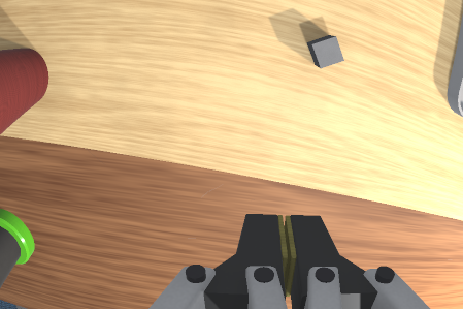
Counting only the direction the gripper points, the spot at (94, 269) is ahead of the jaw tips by 195 mm.
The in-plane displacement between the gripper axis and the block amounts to 47 mm to the right and 50 mm up.
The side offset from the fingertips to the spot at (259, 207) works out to 4 mm to the left.
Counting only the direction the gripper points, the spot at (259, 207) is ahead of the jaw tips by 200 mm.
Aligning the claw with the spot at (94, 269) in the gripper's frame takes 235 mm to the left and 216 mm down.
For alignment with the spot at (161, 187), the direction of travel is left.
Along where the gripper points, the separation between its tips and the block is 171 mm.
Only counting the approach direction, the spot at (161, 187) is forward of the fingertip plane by 193 mm.
